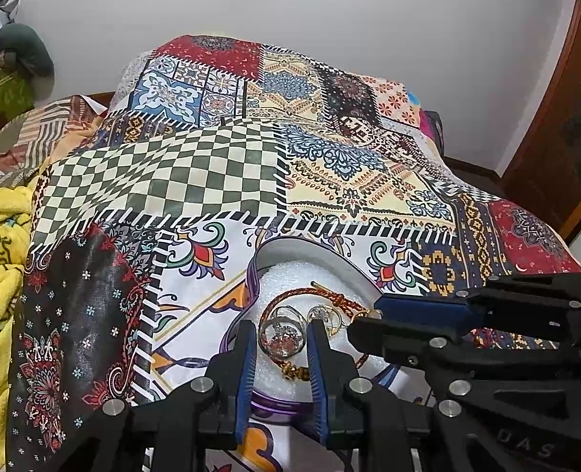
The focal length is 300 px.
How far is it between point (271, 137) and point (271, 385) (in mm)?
239

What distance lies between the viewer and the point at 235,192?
231mm

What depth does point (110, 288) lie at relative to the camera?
0.164 meters

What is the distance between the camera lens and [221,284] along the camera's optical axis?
0.577 feet

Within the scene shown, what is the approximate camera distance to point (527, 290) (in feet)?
0.374

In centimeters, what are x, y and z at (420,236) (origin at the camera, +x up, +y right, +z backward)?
(0.1, 11.4, -24.1)

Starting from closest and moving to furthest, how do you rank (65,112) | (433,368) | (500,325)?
(433,368) < (500,325) < (65,112)

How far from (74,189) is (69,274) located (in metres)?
0.114

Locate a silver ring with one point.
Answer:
(281, 336)

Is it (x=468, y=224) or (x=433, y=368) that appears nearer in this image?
(x=433, y=368)

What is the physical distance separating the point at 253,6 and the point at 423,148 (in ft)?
3.395

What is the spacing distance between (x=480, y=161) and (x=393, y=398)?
2343mm

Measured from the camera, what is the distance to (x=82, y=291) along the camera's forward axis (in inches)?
6.17

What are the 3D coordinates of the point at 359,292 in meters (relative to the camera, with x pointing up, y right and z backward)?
(-0.034, 0.042, -0.170)

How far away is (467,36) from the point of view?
1139mm

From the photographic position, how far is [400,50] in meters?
1.240

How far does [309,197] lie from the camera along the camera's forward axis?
236 mm

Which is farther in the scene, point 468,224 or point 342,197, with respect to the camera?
point 468,224
